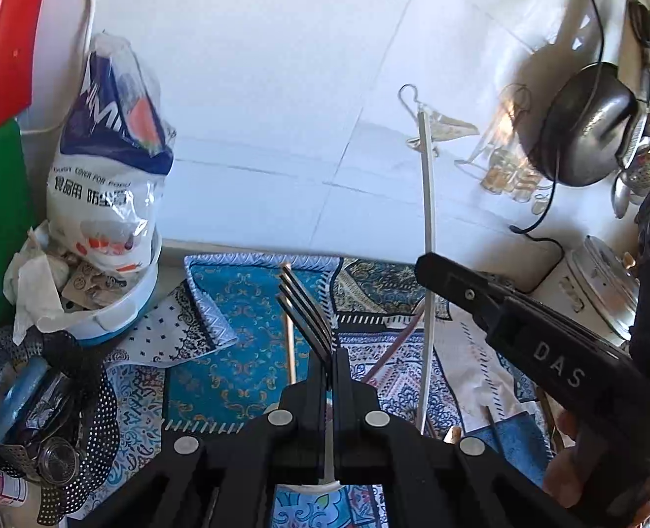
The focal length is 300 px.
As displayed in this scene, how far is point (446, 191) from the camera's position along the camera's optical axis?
42.0cm

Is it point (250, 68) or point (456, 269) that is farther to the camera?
point (250, 68)

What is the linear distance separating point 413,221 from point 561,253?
438mm

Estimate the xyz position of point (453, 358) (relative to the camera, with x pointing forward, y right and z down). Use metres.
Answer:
(0.474, 0.223, 0.161)

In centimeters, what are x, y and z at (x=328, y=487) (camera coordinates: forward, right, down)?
(19.9, 0.2, 18.2)

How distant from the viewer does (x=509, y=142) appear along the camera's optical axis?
1.194 feet

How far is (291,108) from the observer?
310mm

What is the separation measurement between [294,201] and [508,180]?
1.119 feet

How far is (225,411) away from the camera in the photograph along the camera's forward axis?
304mm

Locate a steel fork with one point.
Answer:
(306, 310)

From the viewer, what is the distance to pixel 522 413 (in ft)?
1.35

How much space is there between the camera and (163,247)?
39.9 centimetres

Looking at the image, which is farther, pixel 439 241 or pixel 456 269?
pixel 439 241

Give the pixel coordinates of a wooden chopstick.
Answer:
(288,330)

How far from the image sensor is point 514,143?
36.5 centimetres

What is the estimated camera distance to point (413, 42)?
10.36 inches

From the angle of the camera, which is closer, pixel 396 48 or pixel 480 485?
pixel 480 485

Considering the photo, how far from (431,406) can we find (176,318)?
376 millimetres

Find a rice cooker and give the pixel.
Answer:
(596, 280)

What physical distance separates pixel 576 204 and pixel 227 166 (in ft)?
2.14
